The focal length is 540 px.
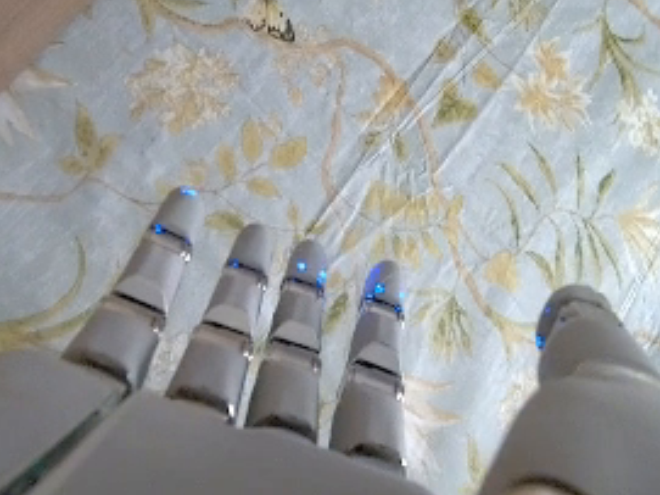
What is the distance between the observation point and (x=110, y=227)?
431mm

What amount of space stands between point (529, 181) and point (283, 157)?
269mm

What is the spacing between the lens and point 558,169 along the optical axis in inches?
23.58

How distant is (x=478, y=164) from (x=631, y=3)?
1.023 feet

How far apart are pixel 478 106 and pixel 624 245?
0.224 metres

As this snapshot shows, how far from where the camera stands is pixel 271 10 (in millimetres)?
516

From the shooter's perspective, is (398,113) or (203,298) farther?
(398,113)

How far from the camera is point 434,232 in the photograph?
0.531m

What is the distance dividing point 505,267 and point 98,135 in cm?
39.3

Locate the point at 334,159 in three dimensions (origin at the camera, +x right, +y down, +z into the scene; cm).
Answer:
(0.4, -7.2, 50.9)

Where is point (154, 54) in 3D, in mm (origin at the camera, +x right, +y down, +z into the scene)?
(-147, -146, 471)

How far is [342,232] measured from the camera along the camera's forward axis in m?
0.498

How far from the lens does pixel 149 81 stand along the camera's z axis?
46.5 cm

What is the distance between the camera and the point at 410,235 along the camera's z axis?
0.522m

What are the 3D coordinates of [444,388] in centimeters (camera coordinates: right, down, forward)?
(10.9, 12.5, 50.5)

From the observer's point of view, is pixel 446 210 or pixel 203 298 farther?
pixel 446 210

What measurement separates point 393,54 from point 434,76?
48mm

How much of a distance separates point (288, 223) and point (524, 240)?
25.4 cm

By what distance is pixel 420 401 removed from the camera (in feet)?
1.619

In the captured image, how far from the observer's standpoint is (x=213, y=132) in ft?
1.556
